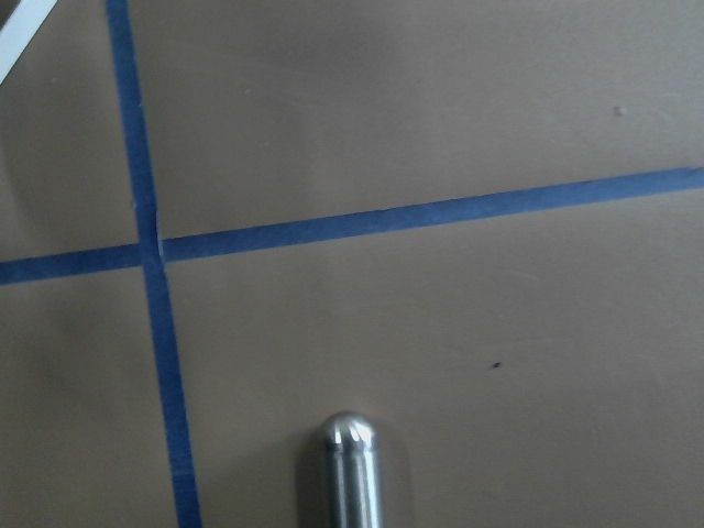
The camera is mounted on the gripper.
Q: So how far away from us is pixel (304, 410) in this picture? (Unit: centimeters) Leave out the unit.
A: 21.2
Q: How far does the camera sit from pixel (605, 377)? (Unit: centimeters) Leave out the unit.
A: 21.4
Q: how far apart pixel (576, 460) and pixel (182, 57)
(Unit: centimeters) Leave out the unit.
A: 23.6
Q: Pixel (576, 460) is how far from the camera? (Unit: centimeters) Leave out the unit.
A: 21.2
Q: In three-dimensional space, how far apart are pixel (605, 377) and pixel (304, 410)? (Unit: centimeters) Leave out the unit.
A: 12.6
